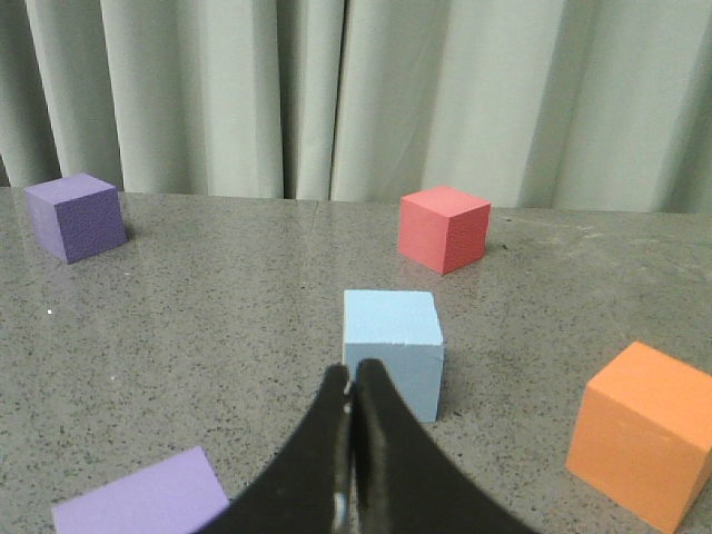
From the image, the width of the red cube located at (443, 219) is estimated at 3.3 inches.
The distance of the pale blue block located at (392, 327) from the orange cube located at (641, 444) is about 5.6 inches.
